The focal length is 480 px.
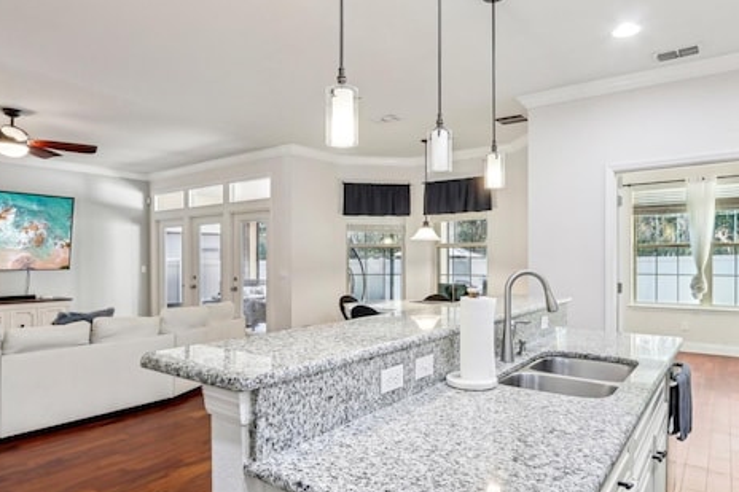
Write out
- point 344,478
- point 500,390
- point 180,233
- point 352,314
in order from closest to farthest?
1. point 344,478
2. point 500,390
3. point 352,314
4. point 180,233

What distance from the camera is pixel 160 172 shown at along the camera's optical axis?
8.34 meters

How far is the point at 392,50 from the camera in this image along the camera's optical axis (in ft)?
11.3

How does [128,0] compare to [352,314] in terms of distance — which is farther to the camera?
[352,314]

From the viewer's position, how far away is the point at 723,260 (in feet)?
20.8

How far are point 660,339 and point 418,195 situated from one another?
15.6 ft

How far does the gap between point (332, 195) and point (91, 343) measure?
3731mm

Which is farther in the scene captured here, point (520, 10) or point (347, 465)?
point (520, 10)

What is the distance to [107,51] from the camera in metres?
3.54

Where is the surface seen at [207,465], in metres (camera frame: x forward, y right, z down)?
(3.10, -1.03, 1.41)

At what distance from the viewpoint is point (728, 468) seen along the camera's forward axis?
3.03 meters

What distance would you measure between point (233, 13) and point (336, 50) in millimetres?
767

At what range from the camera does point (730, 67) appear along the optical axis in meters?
3.42

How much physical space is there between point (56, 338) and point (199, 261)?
13.3 feet

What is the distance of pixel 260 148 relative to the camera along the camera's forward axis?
21.6 ft

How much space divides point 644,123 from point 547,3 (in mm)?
1554

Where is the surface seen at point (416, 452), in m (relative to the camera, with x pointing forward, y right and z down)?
(1.14, 0.11, 0.49)

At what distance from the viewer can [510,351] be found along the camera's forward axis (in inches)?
82.3

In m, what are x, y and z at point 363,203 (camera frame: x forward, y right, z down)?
(7.01, -0.07, -0.62)

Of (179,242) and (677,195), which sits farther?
(179,242)

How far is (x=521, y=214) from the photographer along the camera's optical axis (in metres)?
6.15

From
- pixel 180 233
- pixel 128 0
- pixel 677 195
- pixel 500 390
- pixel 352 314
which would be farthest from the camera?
pixel 180 233

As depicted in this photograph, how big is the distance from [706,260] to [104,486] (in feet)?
23.4
